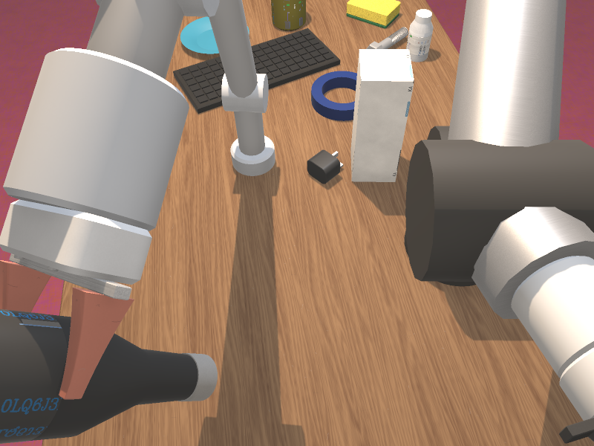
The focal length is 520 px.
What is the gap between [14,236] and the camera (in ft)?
0.84

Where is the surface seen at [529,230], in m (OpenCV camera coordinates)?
(0.148, 0.004, 0.328)

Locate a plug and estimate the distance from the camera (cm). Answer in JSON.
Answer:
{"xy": [324, 166], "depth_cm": 80.4}

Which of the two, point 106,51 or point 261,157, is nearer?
point 106,51

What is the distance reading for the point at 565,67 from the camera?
2.18 metres

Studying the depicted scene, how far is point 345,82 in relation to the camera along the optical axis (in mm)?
967

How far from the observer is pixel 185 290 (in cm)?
71.1

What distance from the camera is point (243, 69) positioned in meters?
0.67

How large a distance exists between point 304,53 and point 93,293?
2.891ft

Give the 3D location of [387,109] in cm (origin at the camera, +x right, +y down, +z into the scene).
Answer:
(12.4, -15.6, 71.1)

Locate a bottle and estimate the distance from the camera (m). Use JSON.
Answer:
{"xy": [420, 36], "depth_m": 0.979}

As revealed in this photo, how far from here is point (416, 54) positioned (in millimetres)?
1011

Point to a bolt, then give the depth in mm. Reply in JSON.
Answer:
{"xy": [390, 39], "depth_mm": 1031}

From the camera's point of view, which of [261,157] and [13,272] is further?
[261,157]

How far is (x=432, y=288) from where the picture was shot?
704 mm

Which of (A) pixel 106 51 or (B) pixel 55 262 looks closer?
(B) pixel 55 262

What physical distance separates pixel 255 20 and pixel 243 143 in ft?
1.50

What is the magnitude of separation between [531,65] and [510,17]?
47mm

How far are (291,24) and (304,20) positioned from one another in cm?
3.6

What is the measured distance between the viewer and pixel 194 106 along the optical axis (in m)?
0.94
